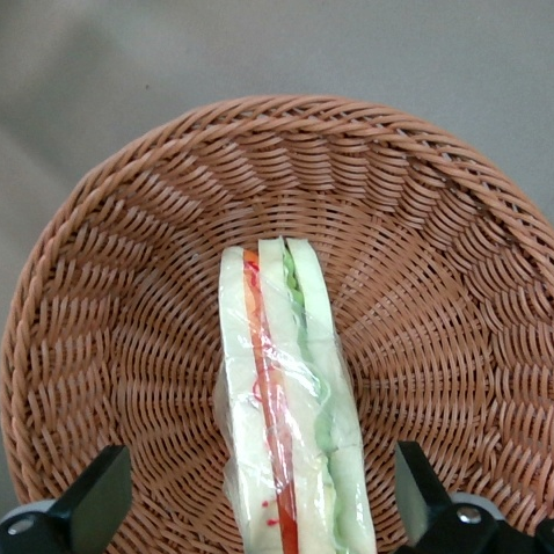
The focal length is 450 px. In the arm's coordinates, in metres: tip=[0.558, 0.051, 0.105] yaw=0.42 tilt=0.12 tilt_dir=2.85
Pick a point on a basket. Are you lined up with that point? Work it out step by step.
Basket: pixel (94, 301)
Going straight down, the gripper lands at: (263, 420)
Error right in the image: about -0.105 m
Error up in the image: about 0.037 m
Image right, in the arm's axes = (cos(yaw), sin(yaw)) = (cos(0.42), sin(0.42)) = (0.913, 0.408)
Image up, in the arm's axes = (-sin(yaw), cos(yaw)) = (-0.408, 0.913)
Move = error right * image right + error up * image up = -0.105 * (0.913, 0.408) + 0.037 * (-0.408, 0.913) = (-0.111, -0.009) m
Goal = tip + move = (0.558, 0.051) + (-0.111, -0.009) = (0.447, 0.042) m
Length of the move = sqrt((-0.111)^2 + (-0.009)^2) = 0.111 m
Lined up (within 0.02 m)? 0.111 >= 0.02, so no
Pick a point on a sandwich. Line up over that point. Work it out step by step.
Sandwich: pixel (288, 406)
Going straight down, the gripper lands at: (263, 420)
Error right in the image: about 0.009 m
Error up in the image: about 0.004 m
Image right, in the arm's axes = (cos(yaw), sin(yaw)) = (cos(0.42), sin(0.42)) = (0.913, 0.408)
Image up, in the arm's axes = (-sin(yaw), cos(yaw)) = (-0.408, 0.913)
Move = error right * image right + error up * image up = 0.009 * (0.913, 0.408) + 0.004 * (-0.408, 0.913) = (0.007, 0.007) m
Goal = tip + move = (0.558, 0.051) + (0.007, 0.007) = (0.565, 0.058) m
Length of the move = sqrt(0.007^2 + 0.007^2) = 0.010 m
Already lined up (within 0.02 m)? 0.010 < 0.02, so yes
